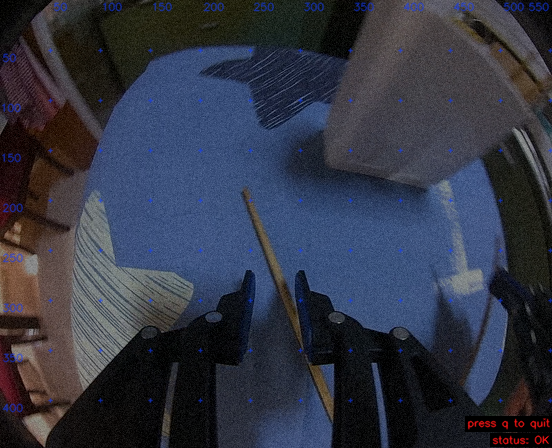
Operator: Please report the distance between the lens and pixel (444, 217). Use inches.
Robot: 7.4 inches.
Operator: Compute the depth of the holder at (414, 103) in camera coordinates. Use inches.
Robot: 3.6 inches.
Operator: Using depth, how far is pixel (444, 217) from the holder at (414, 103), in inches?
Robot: 6.4 inches.
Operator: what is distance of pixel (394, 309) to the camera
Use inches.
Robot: 6.0 inches.
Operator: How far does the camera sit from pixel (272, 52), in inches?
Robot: 9.5 inches.
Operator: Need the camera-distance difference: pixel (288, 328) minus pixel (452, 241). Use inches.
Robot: -1.6 inches.
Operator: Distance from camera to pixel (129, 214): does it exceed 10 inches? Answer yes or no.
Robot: No.
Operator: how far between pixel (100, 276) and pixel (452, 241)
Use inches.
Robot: 14.1 inches.
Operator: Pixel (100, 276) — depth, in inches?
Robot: 5.2 inches.
